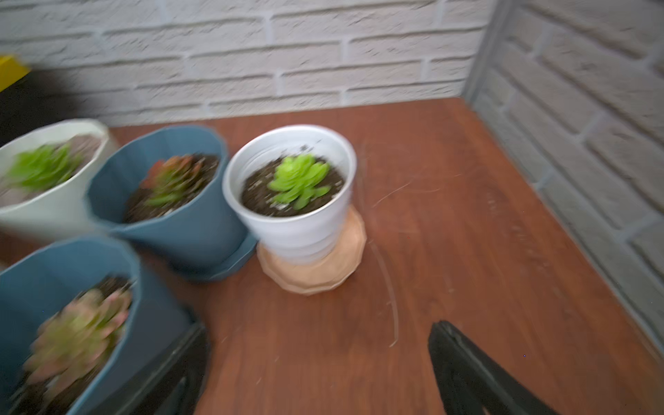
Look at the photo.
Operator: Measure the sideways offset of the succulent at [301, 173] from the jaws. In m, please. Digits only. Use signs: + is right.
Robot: -0.022
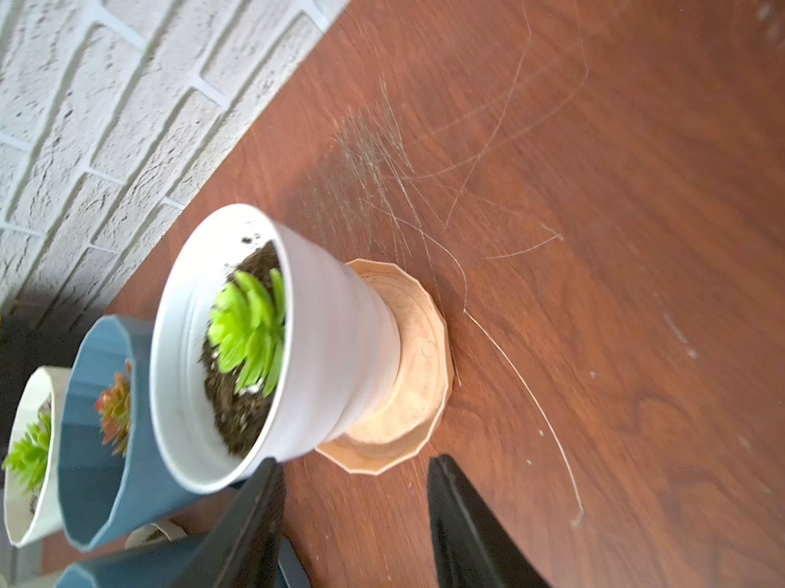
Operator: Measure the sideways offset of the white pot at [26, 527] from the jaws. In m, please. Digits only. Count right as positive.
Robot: -0.320
